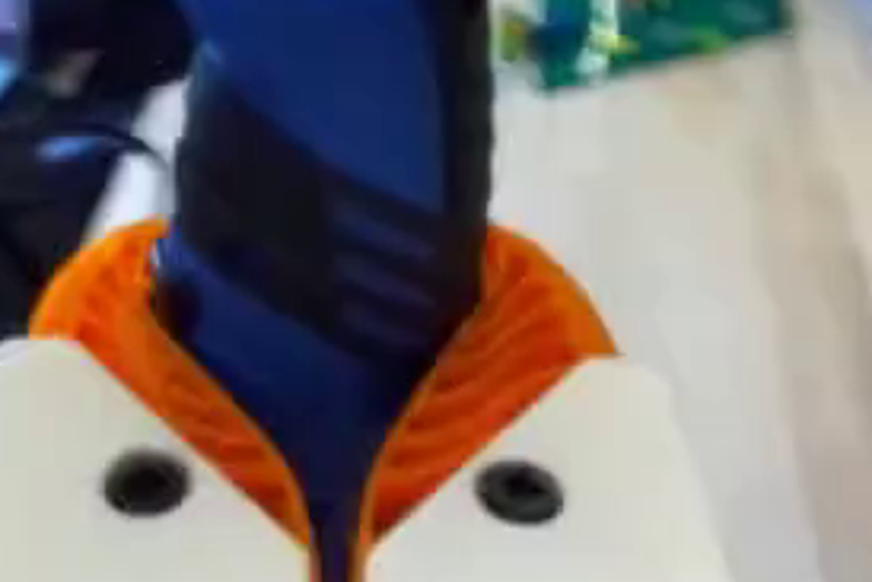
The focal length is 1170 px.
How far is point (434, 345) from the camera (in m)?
0.144
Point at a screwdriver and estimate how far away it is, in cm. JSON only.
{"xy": [332, 125], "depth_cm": 13.7}
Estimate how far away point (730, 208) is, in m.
0.605
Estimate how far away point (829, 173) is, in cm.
59.3
